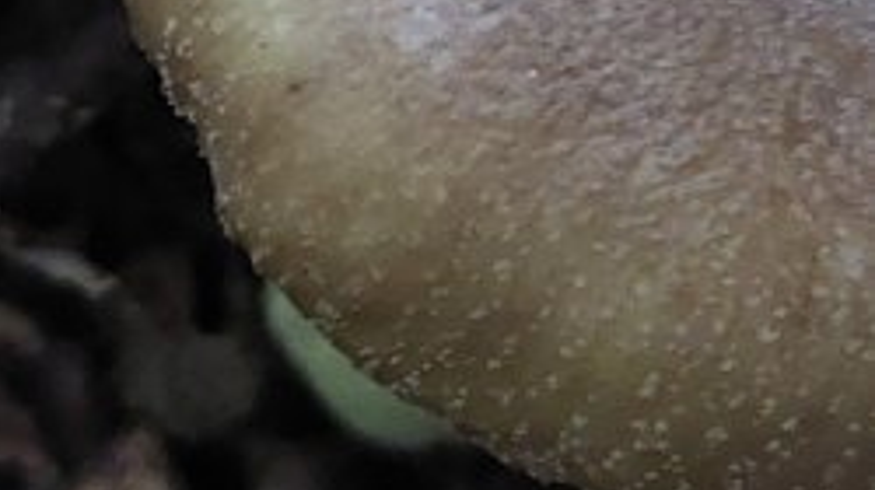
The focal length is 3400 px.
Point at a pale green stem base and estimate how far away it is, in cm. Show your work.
Pixel: (348, 383)
Opposite edges: (264, 309), (428, 446)
Size in pixels = √((428 - 264)² + (446 - 309)²) = 214 px
Actual size ≈ 1.2 cm
Depth = focal length × actual size / size in pixels = 3400 × 1.2 / 214 = 19.1 cm
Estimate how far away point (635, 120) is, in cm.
15.8
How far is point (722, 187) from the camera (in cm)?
15.7
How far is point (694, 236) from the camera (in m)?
0.156
